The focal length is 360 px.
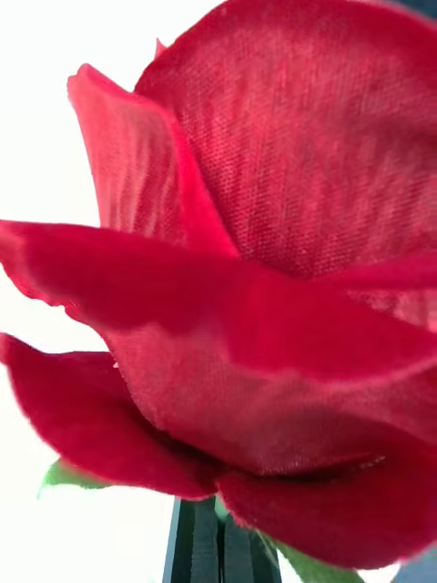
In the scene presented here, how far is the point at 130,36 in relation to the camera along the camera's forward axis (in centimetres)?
28.0

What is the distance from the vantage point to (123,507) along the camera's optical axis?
1.046ft

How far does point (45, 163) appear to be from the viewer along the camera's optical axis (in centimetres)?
27.4

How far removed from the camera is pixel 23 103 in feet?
0.869

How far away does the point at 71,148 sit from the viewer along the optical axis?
0.913 feet

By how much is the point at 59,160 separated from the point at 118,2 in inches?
5.17

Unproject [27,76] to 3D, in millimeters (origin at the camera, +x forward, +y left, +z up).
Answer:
(264, 139, 161)

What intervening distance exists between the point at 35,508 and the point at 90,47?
376 millimetres

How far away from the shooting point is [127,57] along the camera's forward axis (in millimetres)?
282

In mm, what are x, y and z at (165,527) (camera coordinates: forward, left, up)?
(334, 46, -222)

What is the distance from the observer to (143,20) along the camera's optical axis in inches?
11.09

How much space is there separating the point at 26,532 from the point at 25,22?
0.401 meters

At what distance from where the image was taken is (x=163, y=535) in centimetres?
33.3

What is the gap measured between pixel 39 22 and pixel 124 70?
65 mm

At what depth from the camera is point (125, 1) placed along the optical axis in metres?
0.276

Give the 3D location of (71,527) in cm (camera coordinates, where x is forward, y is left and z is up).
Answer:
(30.8, 12.4, -20.5)

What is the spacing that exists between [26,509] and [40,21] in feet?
1.259

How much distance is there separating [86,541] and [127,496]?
0.052 m
